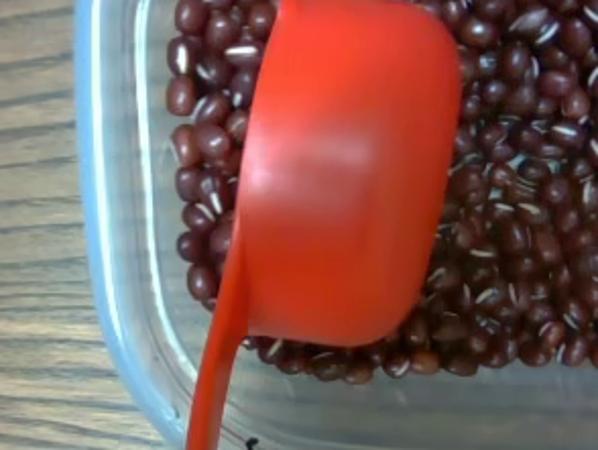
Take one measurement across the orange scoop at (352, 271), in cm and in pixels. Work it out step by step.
True size ≈ 3.0 cm
Opposite edges: (230, 247), (420, 285)
Apparent size = √((420 − 230)² + (285 − 247)²) = 194 px
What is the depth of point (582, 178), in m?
0.125
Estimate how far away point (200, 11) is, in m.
0.120
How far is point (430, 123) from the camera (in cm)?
9.4
